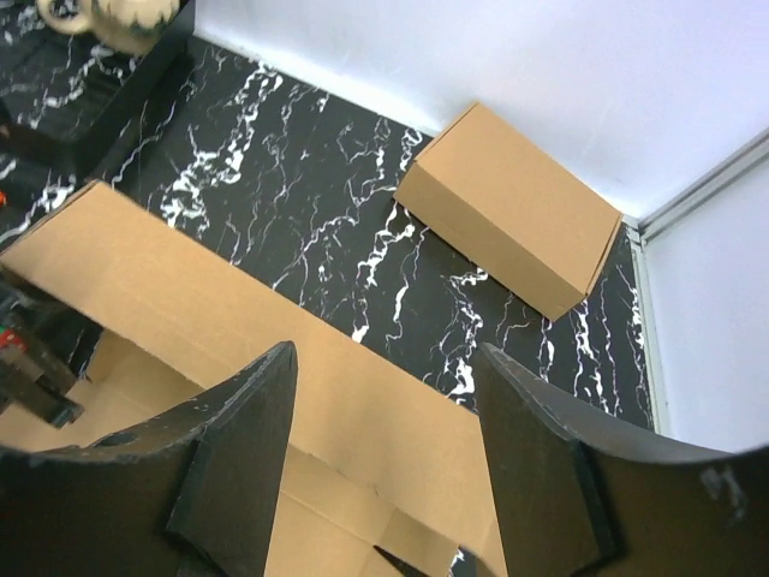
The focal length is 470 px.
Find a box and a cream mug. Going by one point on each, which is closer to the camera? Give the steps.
Box: pixel (493, 195), depth ≈ 56.9 cm
Cream mug: pixel (129, 24), depth ≈ 48.8 cm
Depths: 48.8 < 56.9
Closer: cream mug
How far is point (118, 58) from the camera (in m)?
0.55
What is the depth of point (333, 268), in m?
0.52
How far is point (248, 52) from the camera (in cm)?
63.1
